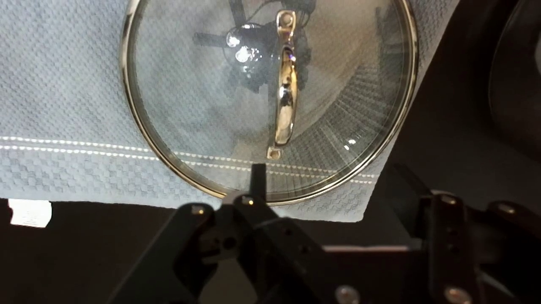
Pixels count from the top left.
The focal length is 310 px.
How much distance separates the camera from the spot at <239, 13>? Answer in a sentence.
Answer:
I'd say 0.24 m.
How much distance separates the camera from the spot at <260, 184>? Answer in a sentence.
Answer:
I'd say 0.14 m.
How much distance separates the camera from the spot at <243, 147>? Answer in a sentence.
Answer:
I'd say 0.30 m.
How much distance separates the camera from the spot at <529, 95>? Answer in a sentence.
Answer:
I'd say 0.25 m.
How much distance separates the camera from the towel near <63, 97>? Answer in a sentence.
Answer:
I'd say 0.26 m.
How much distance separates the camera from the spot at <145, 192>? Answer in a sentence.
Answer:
I'd say 0.31 m.
